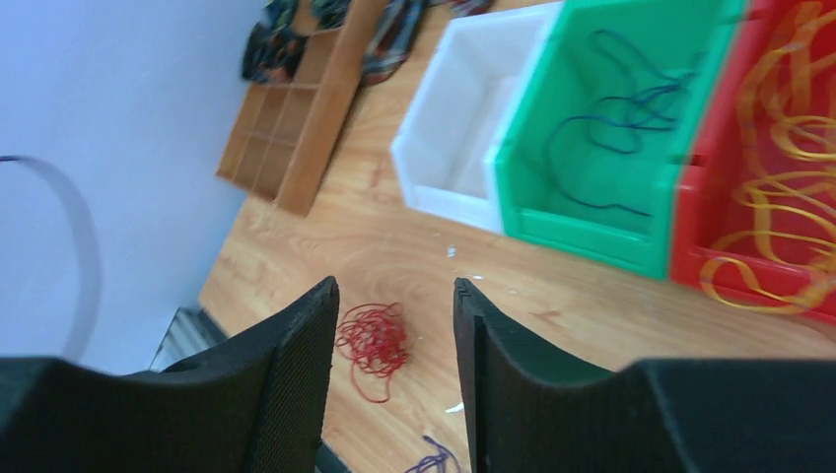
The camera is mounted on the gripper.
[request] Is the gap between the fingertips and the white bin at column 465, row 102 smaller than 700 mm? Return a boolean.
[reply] True
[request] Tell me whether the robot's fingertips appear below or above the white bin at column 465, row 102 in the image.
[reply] Below
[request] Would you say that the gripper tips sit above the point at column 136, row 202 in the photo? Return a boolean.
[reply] False
